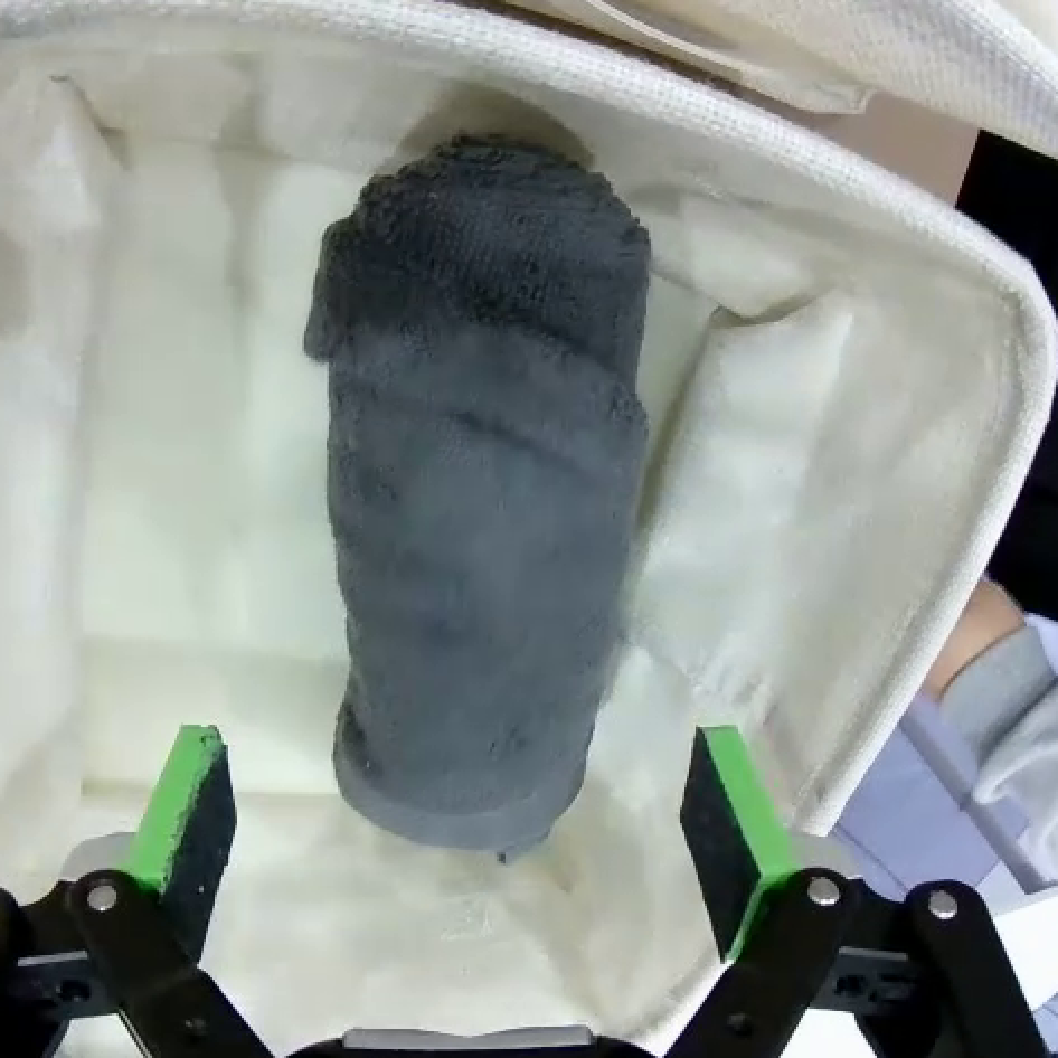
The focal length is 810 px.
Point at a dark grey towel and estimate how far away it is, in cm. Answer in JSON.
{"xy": [482, 285], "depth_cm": 15.5}
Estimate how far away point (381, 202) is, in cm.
15.4
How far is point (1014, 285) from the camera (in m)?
0.128
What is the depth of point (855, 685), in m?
0.195
